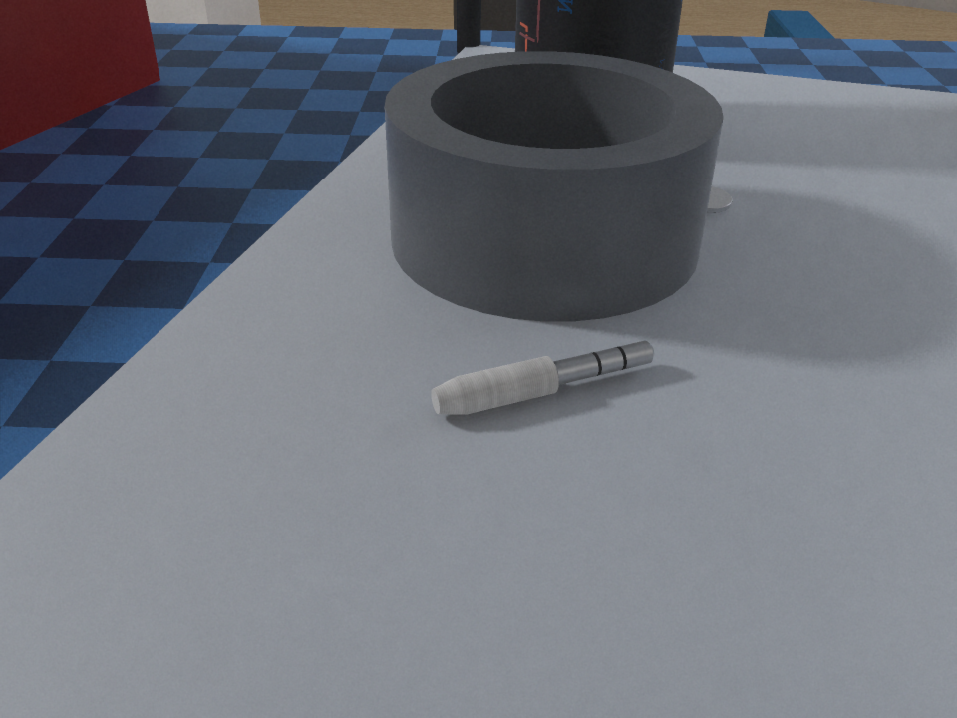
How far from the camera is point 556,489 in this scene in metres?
0.209

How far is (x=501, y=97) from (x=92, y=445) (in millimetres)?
180

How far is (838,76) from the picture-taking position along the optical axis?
502 mm

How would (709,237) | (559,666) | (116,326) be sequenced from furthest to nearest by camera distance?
(709,237), (116,326), (559,666)

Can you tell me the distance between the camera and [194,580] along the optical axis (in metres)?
0.185

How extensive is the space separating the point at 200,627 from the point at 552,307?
0.134 meters

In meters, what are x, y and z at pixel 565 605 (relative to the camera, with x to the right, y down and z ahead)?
(0.018, 0.050, 0.181)

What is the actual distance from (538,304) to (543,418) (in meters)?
0.046

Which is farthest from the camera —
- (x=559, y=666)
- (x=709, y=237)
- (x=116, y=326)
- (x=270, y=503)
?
(x=709, y=237)

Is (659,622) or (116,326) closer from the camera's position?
(659,622)

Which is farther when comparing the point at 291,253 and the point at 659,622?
the point at 291,253

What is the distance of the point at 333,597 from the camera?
182 millimetres

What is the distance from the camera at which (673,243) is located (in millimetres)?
267

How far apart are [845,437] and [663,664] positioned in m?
0.088

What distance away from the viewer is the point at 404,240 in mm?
282

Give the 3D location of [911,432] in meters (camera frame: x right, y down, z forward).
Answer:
(0.109, 0.018, 0.227)

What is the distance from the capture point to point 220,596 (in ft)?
0.597

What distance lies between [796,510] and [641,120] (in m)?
0.154

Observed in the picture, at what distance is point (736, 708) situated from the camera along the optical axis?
0.163 metres

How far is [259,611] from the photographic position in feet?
0.587

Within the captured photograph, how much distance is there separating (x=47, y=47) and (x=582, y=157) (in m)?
0.294

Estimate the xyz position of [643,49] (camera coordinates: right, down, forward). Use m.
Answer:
(0.063, -0.119, 0.347)

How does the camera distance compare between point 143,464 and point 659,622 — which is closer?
point 659,622
